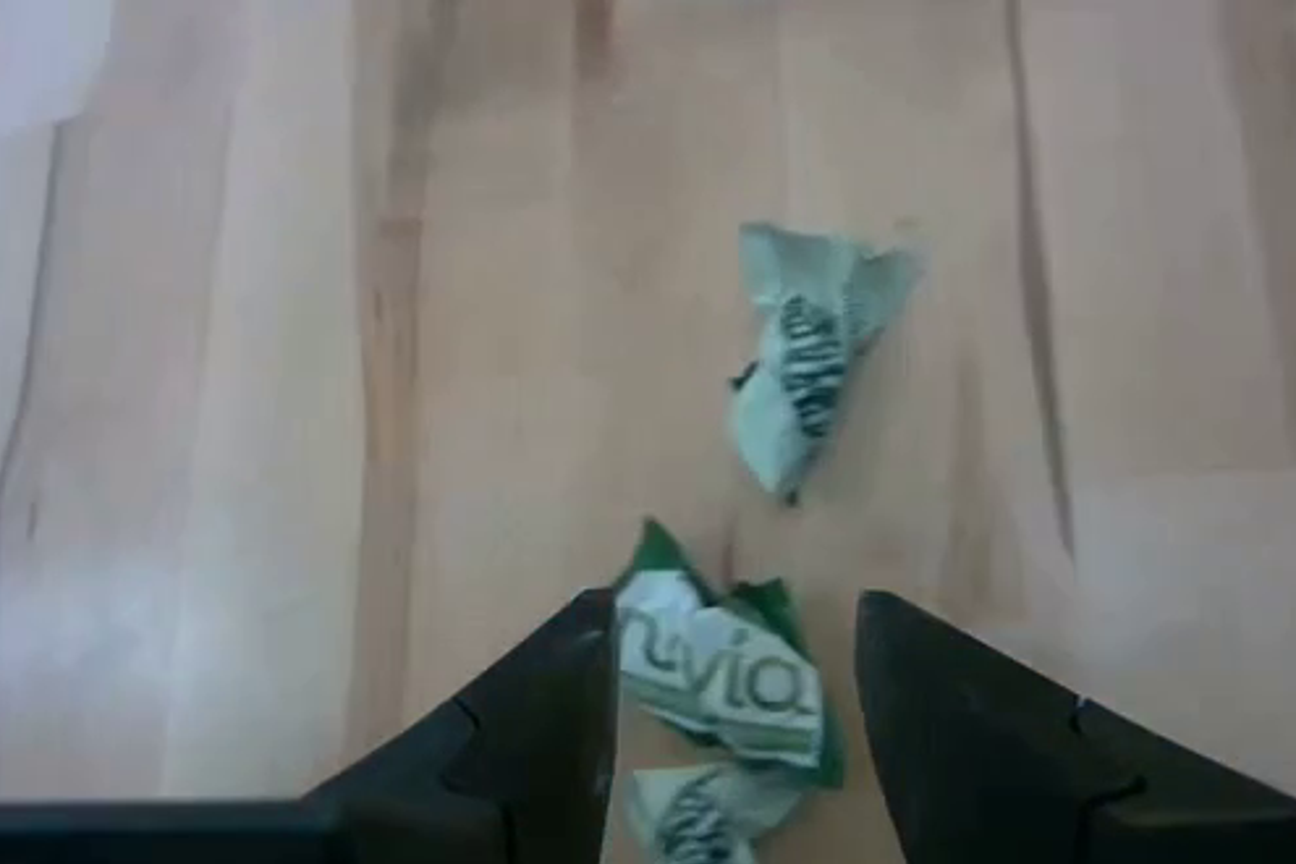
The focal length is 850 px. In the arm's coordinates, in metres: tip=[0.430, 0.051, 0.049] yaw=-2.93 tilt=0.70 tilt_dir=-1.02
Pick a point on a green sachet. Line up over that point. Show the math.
Green sachet: at (710, 684)
Spot straight below the gripper: (790, 659)
Error right in the picture ≈ -0.013 m
Error up in the picture ≈ -0.004 m
Picture right, in the arm's axes = (cos(yaw), sin(yaw)) = (cos(-2.93), sin(-2.93)) = (-0.978, -0.210)
Picture up, in the arm's axes = (-sin(yaw), cos(yaw)) = (0.210, -0.978)
Move = error right * picture right + error up * picture up = -0.013 * (-0.978, -0.210) + (-0.004) * (0.210, -0.978) = (0.012, 0.007) m
Goal = tip + move = (0.430, 0.051) + (0.012, 0.007) = (0.442, 0.058) m
Distance to move = sqrt(0.012^2 + 0.007^2) = 0.014 m
Already lined up (within 0.02 m)? 0.014 < 0.02, so yes
